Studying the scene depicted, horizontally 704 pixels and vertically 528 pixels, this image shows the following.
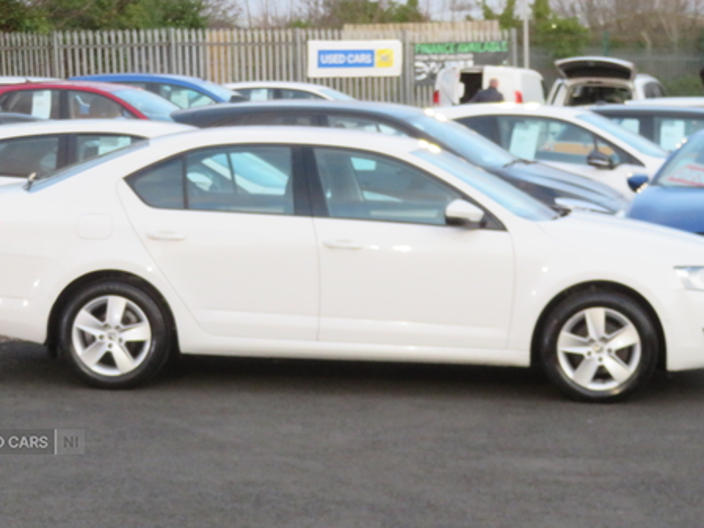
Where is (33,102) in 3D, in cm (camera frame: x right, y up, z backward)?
(-409, 208, -1783)

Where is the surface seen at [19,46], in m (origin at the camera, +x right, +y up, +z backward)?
(-7.11, 4.66, -29.68)

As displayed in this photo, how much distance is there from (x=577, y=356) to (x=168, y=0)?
3370 cm

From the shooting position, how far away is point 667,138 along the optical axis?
50.2ft

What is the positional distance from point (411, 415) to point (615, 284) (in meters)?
1.30

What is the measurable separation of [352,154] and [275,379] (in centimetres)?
141

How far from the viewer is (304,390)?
7740 millimetres

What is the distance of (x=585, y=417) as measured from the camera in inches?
279

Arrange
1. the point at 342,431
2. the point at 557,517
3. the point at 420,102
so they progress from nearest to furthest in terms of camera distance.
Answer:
the point at 557,517 < the point at 342,431 < the point at 420,102

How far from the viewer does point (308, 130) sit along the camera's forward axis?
7842 millimetres

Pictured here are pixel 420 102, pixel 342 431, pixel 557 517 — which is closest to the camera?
pixel 557 517

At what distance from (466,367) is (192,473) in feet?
9.09

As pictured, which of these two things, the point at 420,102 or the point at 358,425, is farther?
the point at 420,102

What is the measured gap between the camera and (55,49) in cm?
3056

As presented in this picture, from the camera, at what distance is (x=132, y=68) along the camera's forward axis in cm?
3130

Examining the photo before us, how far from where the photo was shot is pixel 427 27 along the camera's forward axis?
3627 centimetres

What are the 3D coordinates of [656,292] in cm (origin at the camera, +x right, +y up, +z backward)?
(159, -15, -727)

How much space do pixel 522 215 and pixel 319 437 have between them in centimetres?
180

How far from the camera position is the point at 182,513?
5416 mm

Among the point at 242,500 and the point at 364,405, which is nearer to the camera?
the point at 242,500

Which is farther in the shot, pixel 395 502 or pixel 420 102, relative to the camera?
pixel 420 102

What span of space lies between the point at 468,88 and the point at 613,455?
2198 cm

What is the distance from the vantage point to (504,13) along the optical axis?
48.1 meters
